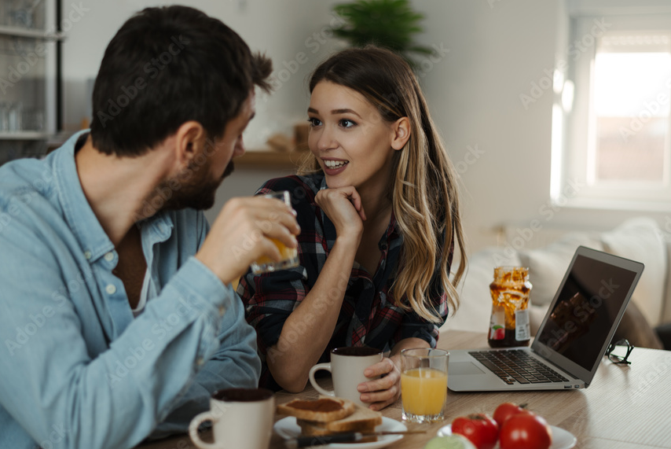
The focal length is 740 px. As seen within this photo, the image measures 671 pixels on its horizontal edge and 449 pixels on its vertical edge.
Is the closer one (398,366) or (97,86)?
(97,86)

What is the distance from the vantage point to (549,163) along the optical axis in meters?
5.04

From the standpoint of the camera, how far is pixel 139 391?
2.94 feet

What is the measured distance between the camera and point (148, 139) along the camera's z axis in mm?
1032

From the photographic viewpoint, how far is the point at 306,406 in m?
1.06

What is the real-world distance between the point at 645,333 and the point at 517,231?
240 cm

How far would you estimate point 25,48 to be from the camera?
11.6ft

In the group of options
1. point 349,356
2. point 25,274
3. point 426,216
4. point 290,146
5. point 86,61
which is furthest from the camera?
point 290,146

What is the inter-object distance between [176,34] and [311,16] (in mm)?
4590

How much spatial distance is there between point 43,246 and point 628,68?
15.7 feet

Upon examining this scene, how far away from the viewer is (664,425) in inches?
45.8

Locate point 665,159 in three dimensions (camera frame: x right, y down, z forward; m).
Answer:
(2.22, -0.44, 4.94)

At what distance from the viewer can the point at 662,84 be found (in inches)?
192

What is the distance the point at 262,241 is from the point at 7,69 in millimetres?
2960

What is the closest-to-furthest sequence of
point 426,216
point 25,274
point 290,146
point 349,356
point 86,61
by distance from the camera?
point 25,274
point 349,356
point 426,216
point 86,61
point 290,146

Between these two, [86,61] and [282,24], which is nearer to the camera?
[86,61]

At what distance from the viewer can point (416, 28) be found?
5015mm

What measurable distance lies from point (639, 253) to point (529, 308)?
134 cm

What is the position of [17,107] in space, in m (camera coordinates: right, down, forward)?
(-1.47, -0.54, 3.45)

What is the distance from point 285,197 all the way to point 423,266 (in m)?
0.64

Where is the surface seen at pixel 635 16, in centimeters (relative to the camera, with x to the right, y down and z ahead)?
(201, -139, 491)

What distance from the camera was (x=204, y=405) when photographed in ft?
3.68

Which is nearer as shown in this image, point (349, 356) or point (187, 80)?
point (187, 80)
